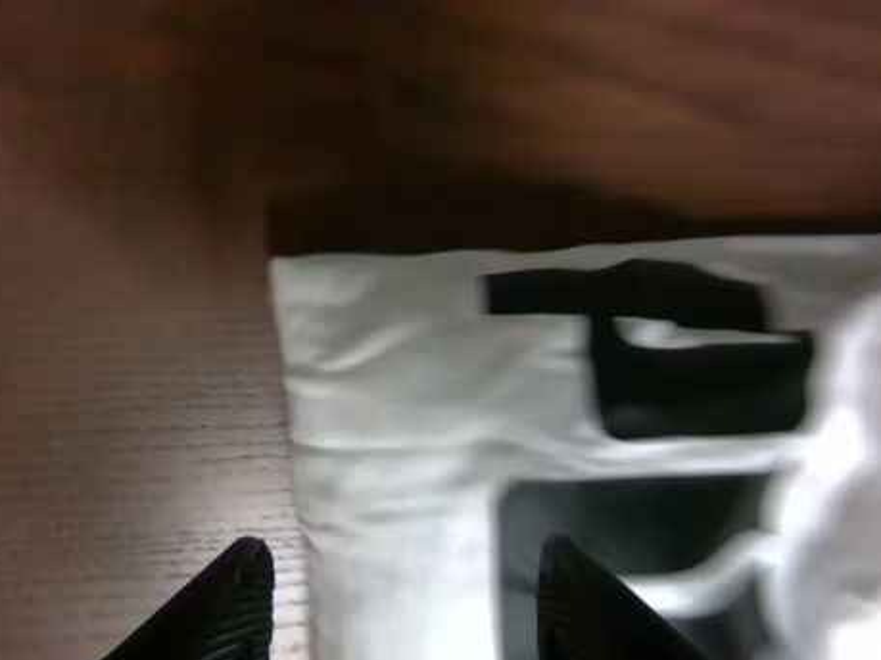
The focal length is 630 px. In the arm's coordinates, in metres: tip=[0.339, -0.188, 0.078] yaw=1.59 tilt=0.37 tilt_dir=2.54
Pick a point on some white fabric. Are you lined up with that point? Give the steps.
White fabric: at (438, 400)
Where the gripper would land: (334, 449)
Error right in the image ≈ 0.024 m
Error up in the image ≈ 0.013 m
Image right, in the arm's axes = (cos(yaw), sin(yaw)) = (cos(1.59), sin(1.59)) = (-0.019, 1.000)
Image up, in the arm's axes = (-sin(yaw), cos(yaw)) = (-1.000, -0.019)
Move = error right * image right + error up * image up = 0.024 * (-0.019, 1.000) + 0.013 * (-1.000, -0.019) = (-0.013, 0.024) m
New position = tip + move = (0.339, -0.188) + (-0.013, 0.024) = (0.326, -0.164) m
Distance to move = sqrt((-0.013)^2 + 0.024^2) = 0.027 m
Lined up (within 0.02 m)? 0.027 >= 0.02, so no
